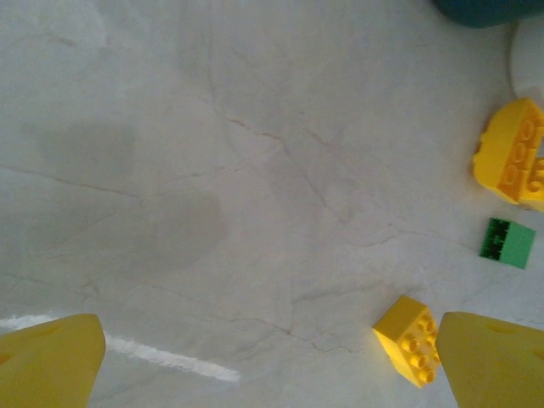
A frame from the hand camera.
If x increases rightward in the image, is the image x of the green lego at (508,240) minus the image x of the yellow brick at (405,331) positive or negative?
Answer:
positive
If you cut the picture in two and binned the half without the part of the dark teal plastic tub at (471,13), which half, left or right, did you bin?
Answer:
left
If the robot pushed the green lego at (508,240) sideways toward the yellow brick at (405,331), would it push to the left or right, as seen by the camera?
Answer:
left
